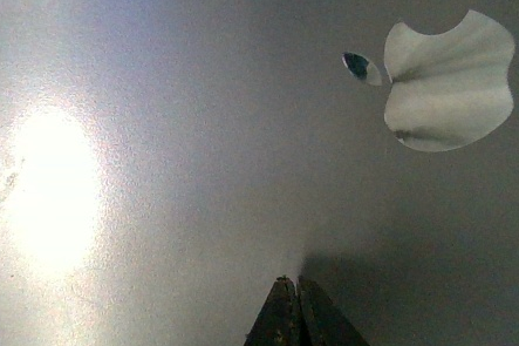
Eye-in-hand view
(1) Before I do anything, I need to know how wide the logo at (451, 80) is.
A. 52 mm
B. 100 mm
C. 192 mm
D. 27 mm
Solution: D
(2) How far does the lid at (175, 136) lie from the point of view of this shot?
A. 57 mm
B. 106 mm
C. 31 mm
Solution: B
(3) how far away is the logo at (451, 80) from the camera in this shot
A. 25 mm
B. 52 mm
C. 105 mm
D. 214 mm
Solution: C
